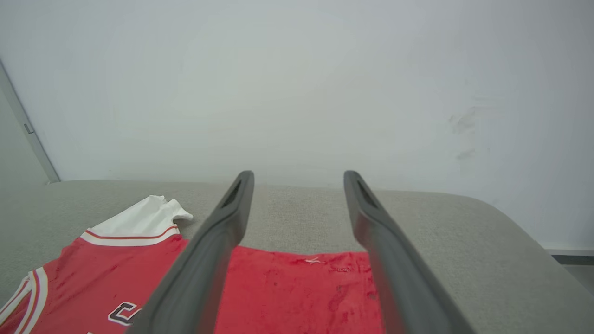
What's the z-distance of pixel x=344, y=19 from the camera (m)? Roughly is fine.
0.50 m
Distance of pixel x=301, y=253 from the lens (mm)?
311 mm
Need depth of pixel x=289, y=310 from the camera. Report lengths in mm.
238 mm
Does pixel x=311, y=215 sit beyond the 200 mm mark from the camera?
yep
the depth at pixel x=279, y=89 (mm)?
579 mm
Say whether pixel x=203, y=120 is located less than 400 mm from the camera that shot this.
nope
